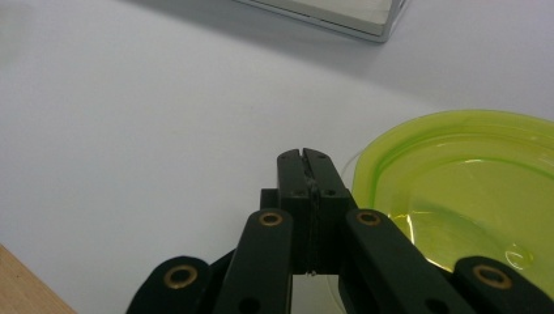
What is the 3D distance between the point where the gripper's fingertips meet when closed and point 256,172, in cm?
6.6

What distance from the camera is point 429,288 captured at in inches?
1.93

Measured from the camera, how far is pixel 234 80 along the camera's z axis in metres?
0.212

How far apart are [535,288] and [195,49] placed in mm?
242

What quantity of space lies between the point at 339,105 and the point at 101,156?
165 millimetres

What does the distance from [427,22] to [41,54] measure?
328mm

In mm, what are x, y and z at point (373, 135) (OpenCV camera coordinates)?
(61, -13, 180)

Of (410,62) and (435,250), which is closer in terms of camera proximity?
(435,250)

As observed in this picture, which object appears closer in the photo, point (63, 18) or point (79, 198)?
point (79, 198)

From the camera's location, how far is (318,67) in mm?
211

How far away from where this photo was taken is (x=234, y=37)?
235 millimetres

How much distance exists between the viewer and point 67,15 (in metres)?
0.273

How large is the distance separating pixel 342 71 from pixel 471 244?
0.134m

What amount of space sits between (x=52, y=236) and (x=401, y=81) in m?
0.244

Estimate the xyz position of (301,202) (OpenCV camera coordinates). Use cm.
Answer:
(0.7, 1.3, 7.9)

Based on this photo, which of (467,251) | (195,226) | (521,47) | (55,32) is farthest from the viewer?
(55,32)

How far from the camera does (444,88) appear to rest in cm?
19.2

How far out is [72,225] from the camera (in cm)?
17.0

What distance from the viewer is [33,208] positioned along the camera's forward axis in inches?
6.98

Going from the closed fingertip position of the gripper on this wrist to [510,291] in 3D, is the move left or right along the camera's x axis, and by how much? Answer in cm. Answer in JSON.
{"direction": "right", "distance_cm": 3.3}

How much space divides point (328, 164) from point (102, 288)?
141mm

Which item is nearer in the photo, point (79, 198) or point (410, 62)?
point (79, 198)

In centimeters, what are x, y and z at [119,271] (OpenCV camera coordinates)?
(-8.6, 6.3, 15.5)

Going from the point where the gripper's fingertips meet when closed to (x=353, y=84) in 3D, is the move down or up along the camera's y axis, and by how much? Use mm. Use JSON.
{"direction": "up", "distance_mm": 57}

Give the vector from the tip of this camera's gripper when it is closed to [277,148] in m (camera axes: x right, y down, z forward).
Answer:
(-0.008, -0.012, 0.069)

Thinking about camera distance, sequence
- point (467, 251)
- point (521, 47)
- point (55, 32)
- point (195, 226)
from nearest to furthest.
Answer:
point (467, 251), point (195, 226), point (521, 47), point (55, 32)

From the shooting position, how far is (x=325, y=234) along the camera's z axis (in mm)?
79
